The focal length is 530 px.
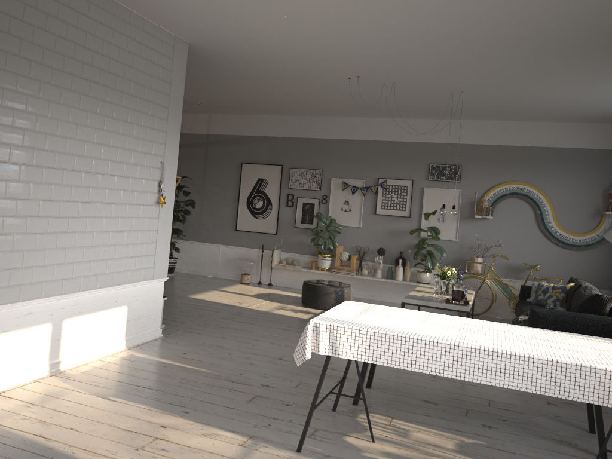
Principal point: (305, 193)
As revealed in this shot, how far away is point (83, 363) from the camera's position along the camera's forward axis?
4307 millimetres

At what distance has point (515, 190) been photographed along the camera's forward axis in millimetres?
8004

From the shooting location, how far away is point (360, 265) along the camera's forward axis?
8.76 metres

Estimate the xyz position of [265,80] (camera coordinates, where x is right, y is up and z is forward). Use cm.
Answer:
(-53, 145, 682)

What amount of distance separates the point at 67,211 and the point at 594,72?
197 inches

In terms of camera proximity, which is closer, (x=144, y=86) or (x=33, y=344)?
(x=33, y=344)

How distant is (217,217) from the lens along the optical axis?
32.0 ft

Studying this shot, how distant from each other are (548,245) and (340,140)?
3.64 metres

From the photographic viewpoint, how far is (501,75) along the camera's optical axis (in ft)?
18.4

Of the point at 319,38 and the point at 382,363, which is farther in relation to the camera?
the point at 319,38

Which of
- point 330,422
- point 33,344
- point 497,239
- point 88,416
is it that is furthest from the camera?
point 497,239

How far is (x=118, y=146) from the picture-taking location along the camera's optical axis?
4.53 m

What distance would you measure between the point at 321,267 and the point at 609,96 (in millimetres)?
4775

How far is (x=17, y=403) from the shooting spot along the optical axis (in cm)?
343

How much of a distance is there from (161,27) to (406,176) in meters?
4.89

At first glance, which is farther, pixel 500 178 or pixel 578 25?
pixel 500 178

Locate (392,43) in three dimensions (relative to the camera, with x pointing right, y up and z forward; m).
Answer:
(0.80, 1.38, 4.89)

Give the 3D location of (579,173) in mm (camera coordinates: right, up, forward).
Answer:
(4010, 290, 7754)

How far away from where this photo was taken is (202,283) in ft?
29.0

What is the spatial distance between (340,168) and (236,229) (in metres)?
2.21

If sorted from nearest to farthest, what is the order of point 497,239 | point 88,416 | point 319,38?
point 88,416, point 319,38, point 497,239

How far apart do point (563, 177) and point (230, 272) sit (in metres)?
5.72

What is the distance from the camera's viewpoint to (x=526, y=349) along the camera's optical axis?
277 centimetres
